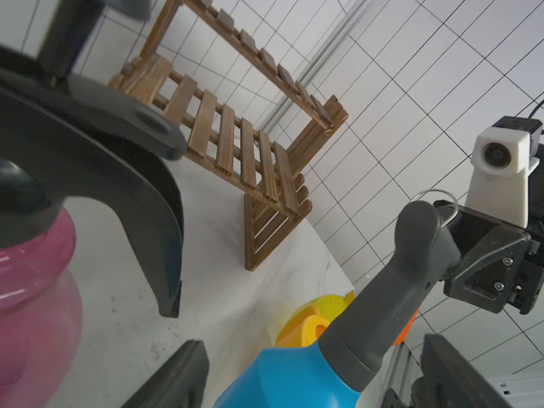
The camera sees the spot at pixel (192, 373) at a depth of 9 centimeters.
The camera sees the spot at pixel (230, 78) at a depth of 74 centimeters.
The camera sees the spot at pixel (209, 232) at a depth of 52 centimeters.
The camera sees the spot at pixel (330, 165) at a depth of 81 centimeters.
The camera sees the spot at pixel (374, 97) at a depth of 74 centimeters.
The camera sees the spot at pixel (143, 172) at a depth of 13 centimeters.
